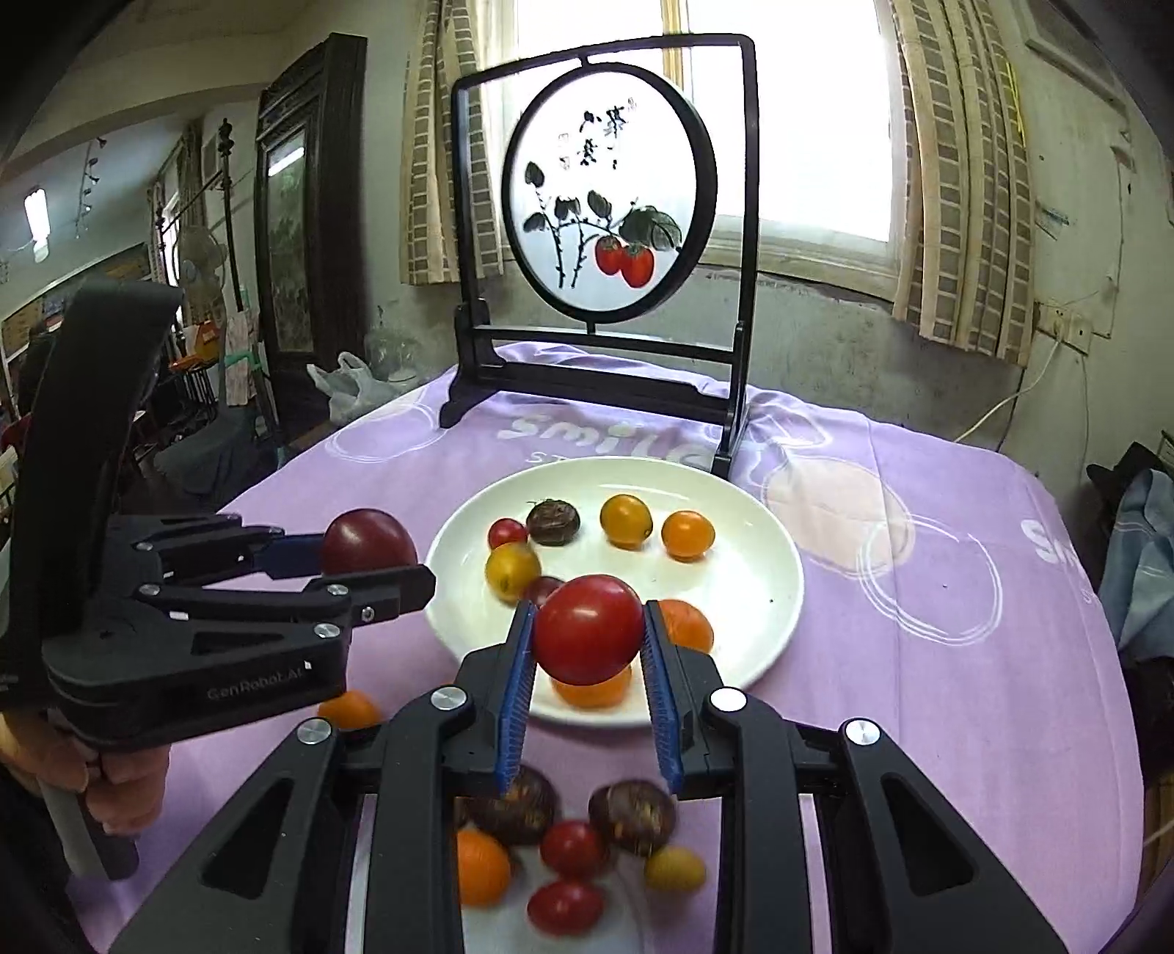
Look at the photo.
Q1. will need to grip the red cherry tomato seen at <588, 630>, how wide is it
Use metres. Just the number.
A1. 0.027

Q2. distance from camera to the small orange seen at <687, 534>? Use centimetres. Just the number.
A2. 31.6

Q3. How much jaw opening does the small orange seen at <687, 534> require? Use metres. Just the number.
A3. 0.039

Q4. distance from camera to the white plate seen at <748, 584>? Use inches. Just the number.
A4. 11.9

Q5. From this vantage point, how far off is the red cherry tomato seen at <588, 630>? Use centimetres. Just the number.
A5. 10.4

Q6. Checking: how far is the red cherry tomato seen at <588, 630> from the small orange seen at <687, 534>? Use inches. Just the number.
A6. 8.8

